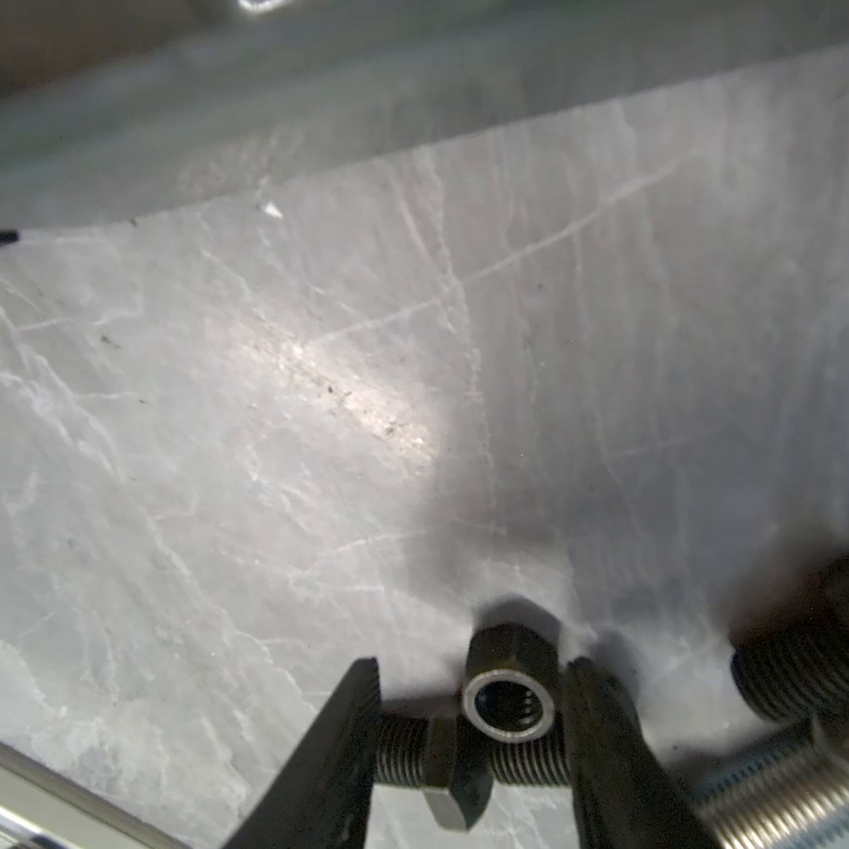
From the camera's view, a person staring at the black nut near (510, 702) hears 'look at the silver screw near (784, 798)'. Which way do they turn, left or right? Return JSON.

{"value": "right"}

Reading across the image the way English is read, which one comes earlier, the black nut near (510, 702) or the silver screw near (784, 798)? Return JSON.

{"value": "the black nut"}

